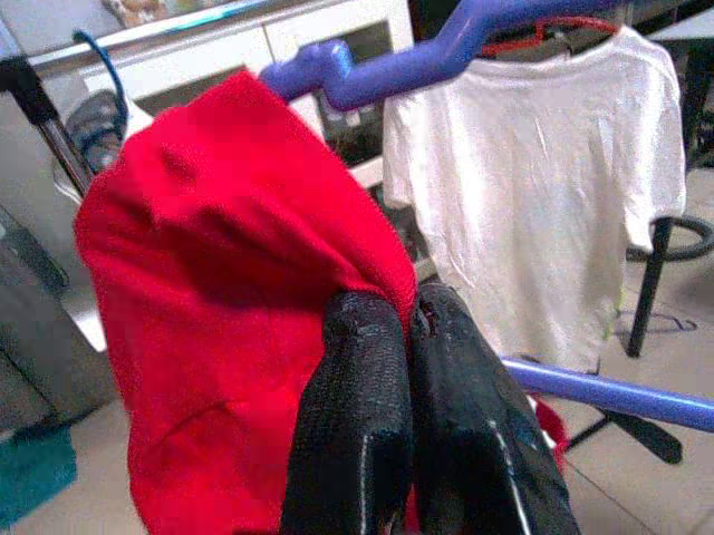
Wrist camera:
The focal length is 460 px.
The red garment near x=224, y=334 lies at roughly 113 mm from the camera.
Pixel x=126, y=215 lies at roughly 106 mm from the camera.
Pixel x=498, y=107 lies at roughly 617 mm from the camera.
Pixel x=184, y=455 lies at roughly 124 mm from the camera.
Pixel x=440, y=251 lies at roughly 713 mm from the camera.
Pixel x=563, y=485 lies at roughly 61 mm from the camera.
